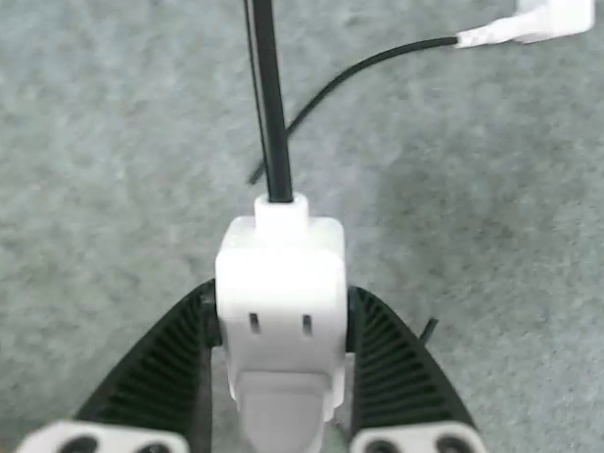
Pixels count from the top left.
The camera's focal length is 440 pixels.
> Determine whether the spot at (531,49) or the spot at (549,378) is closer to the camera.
The spot at (531,49)
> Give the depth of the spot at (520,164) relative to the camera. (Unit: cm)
23.8 cm
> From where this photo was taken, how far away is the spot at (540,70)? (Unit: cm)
22.4 cm
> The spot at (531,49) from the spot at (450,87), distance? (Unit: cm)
4.5 cm
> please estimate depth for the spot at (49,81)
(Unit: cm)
19.9 cm
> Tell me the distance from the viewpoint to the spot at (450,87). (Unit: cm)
22.1 cm
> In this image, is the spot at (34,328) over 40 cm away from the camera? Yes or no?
No
